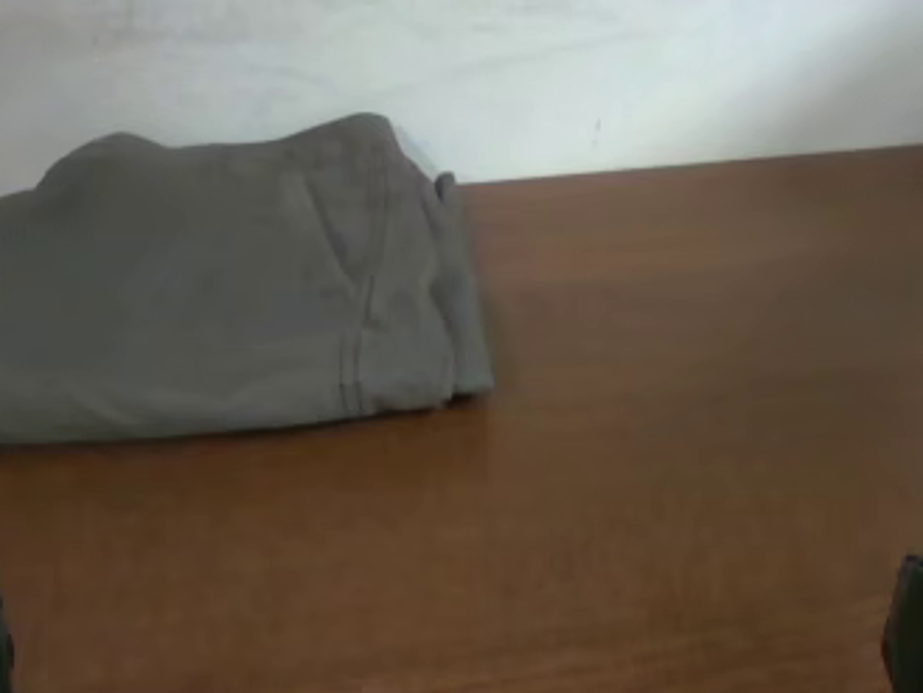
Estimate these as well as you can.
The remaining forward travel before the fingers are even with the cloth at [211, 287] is 34.4 cm.
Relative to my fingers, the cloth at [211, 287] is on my left.
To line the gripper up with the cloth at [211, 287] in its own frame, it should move 12.3 cm left and 13.0 cm down.
